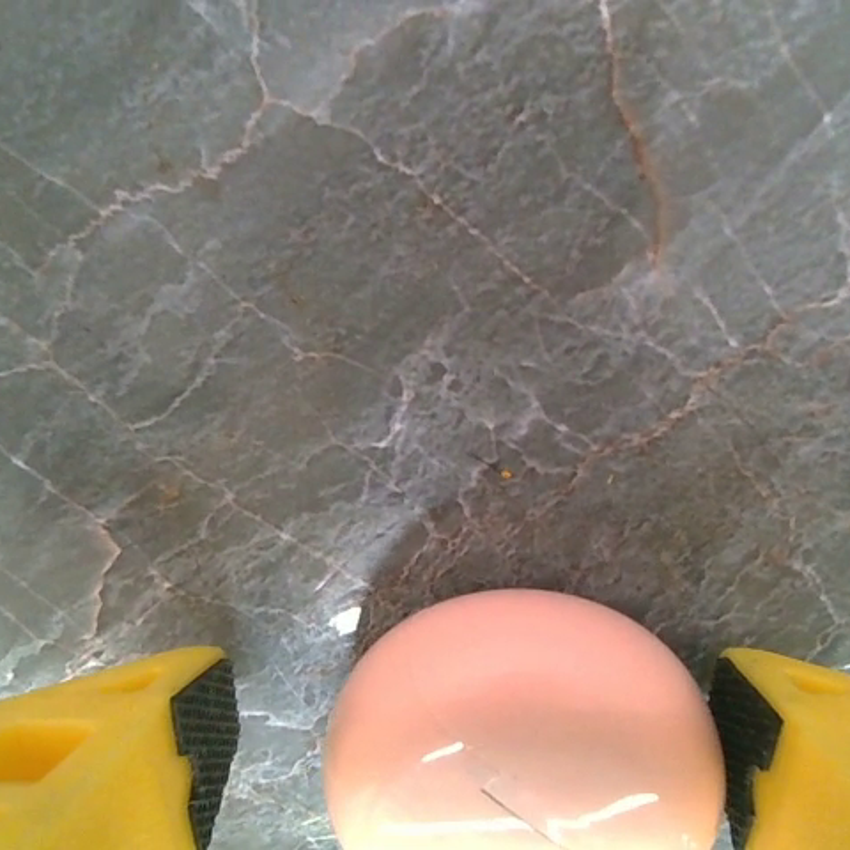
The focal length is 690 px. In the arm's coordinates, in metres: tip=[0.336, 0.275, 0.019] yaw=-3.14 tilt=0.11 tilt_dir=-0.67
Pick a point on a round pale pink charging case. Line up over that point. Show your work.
Round pale pink charging case: pixel (510, 718)
Spot straight below the gripper: (472, 679)
Gap right in the image: about 0.006 m
Gap up in the image: about 0.009 m (as if seen from straight overhead; perspective puts the point's pixel below the landing spot)
Image right, in the arm's axes = (cos(yaw), sin(yaw)) = (cos(-3.14), sin(-3.14)) = (-1.000, -0.002)
Image up, in the arm's axes = (-sin(yaw), cos(yaw)) = (0.002, -1.000)
Move = gap right * image right + gap up * image up = 0.006 * (-1.000, -0.002) + 0.009 * (0.002, -1.000) = (-0.006, -0.009) m
Goal = tip + move = (0.336, 0.275) + (-0.006, -0.009) = (0.330, 0.266) m
Distance to move = sqrt((-0.006)^2 + (-0.009)^2) = 0.011 m
Lined up already (within 0.02 m)? 0.011 < 0.02, so yes
